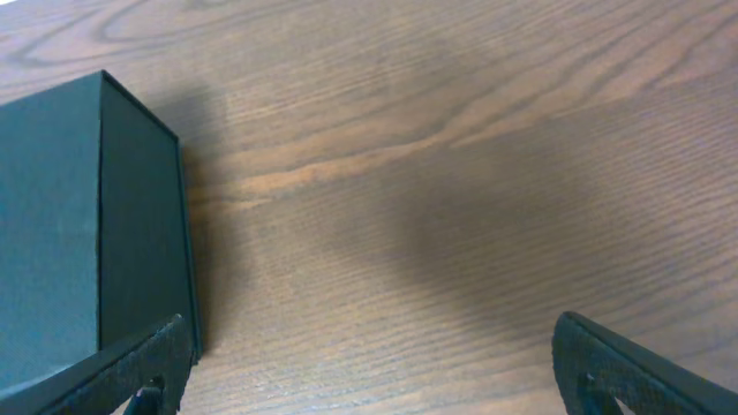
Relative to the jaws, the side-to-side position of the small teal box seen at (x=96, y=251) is 5.4 in to the left.
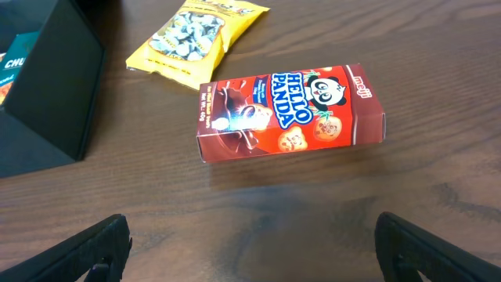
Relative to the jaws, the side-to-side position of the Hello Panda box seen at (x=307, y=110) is 1.7 in to the right.
